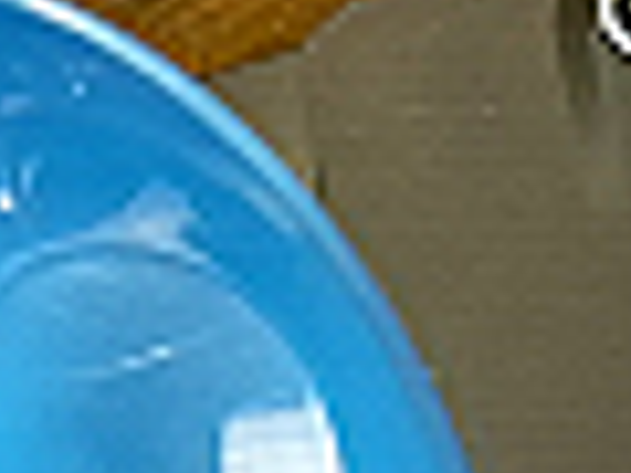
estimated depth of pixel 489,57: 46.0 cm
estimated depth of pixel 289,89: 51.1 cm
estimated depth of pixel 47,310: 18.0 cm
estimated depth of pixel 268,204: 12.0 cm
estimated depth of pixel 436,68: 47.1 cm
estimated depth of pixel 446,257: 44.4 cm
